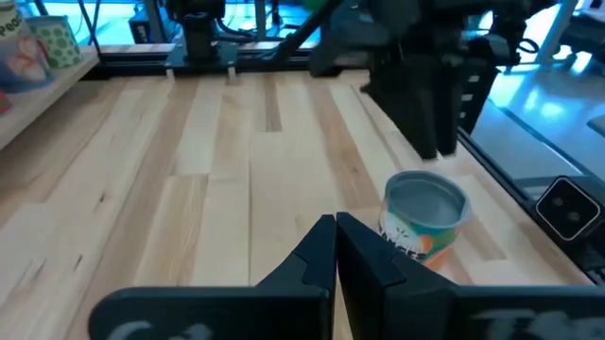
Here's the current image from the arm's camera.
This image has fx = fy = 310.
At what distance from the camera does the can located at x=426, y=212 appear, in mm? approx. 237 mm
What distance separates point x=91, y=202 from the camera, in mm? approx. 296 mm
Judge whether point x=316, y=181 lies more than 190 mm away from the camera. yes
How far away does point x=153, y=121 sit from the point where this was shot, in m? approx. 0.419 m
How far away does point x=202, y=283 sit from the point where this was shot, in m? approx. 0.234 m
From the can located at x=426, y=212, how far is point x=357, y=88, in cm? approx. 33.4 cm
